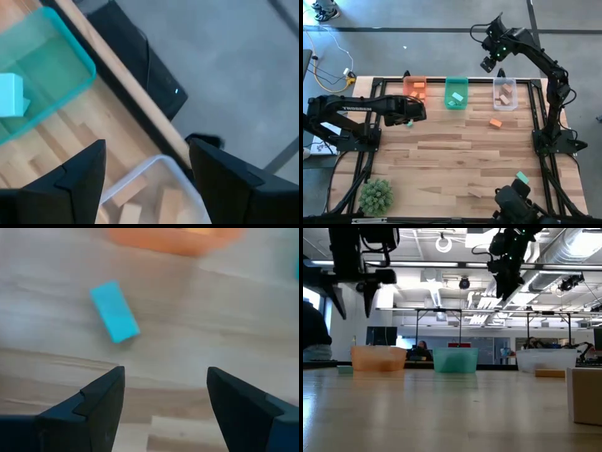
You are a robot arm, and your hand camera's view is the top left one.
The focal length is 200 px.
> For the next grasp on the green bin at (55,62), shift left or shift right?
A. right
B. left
B. left
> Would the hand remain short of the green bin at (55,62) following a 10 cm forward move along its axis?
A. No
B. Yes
B. Yes
